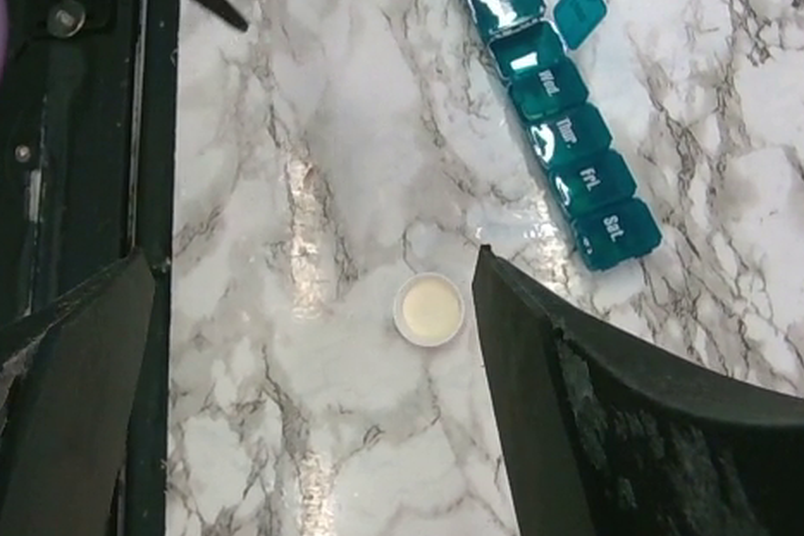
<question>How wide does the small white cap measure, in mm? Number only.</question>
<answer>40</answer>
<question>Work out how far the organizer is from the camera's viewpoint. Answer in mm. Number only.</question>
<answer>356</answer>
